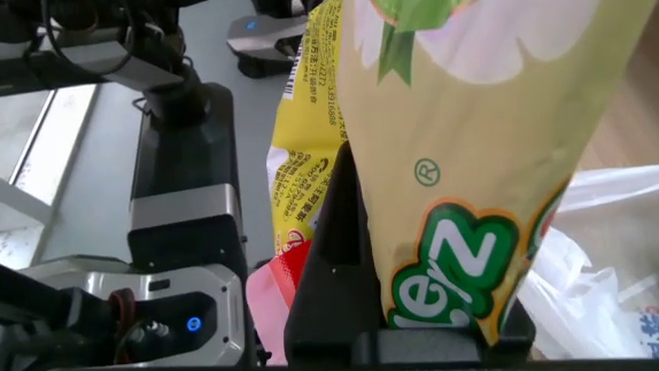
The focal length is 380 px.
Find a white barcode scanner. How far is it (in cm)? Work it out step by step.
Position in the image: (263, 37)
Opposite edges: (267, 15), (267, 75)
Span in pixels = 75 - 15 = 60 px
Physical span ≈ 24.5 cm
Depth = focal length · physical span / span in pixels = 380 · 24.5 / 60 = 155.2 cm
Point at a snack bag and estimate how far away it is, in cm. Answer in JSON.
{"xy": [309, 134], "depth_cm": 11.0}
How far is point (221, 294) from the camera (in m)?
0.443
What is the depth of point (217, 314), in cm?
43.2
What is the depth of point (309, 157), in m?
0.112
